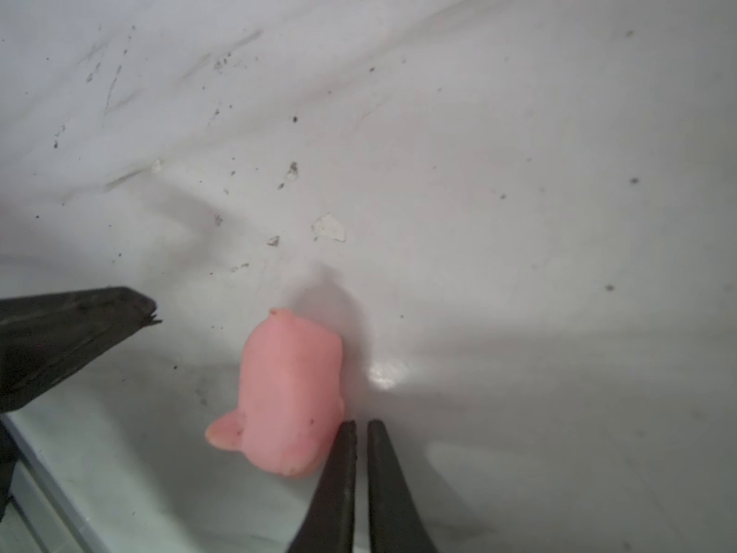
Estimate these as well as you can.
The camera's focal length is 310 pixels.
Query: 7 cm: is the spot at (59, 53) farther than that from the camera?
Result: Yes
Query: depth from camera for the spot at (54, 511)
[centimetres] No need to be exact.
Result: 18 cm
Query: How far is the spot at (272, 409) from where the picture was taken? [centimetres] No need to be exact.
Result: 8 cm
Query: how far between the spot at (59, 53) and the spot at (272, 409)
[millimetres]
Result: 230 mm
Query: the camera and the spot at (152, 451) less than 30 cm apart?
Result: Yes
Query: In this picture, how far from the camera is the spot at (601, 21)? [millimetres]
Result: 75 mm
